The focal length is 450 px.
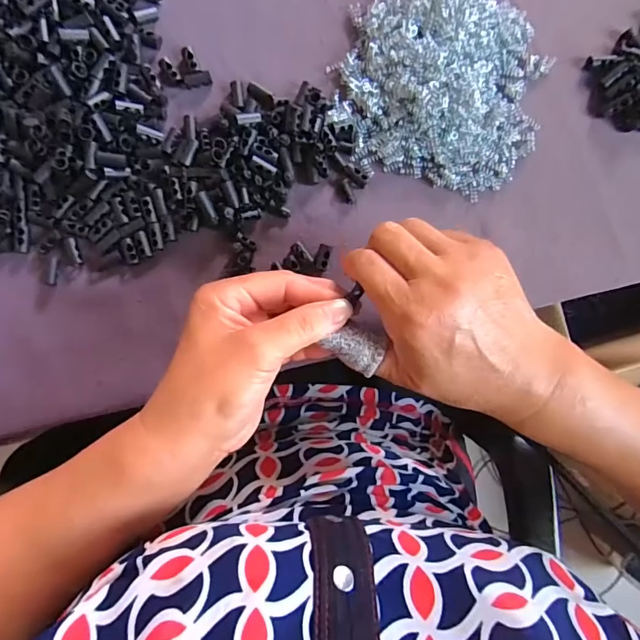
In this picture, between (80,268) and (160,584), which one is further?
(80,268)

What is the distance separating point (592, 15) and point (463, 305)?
26.8 cm

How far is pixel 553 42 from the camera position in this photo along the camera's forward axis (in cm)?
32.9

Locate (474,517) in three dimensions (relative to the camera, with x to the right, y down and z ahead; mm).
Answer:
(111, 142, 332)

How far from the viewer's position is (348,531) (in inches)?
9.31

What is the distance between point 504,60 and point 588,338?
2.421ft

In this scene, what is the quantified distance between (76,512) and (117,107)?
247 millimetres

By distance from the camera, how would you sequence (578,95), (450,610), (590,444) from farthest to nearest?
(578,95) → (590,444) → (450,610)

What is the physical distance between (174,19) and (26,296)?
0.713ft

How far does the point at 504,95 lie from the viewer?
1.047ft

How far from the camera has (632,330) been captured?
0.838 m

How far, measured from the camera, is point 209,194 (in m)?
0.296

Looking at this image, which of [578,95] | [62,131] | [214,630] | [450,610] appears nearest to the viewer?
[214,630]

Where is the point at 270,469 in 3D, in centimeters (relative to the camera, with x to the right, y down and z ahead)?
(-3.3, 10.0, 30.5)

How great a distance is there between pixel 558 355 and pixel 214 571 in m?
0.205

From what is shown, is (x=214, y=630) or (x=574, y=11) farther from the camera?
(x=574, y=11)

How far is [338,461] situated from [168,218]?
20.3cm

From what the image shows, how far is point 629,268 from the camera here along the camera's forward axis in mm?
333

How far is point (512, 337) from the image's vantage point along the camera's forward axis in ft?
0.803

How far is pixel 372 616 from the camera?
203 millimetres

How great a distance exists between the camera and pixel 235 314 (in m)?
0.243

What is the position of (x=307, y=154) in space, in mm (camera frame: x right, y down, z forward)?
(-9, -115, 312)
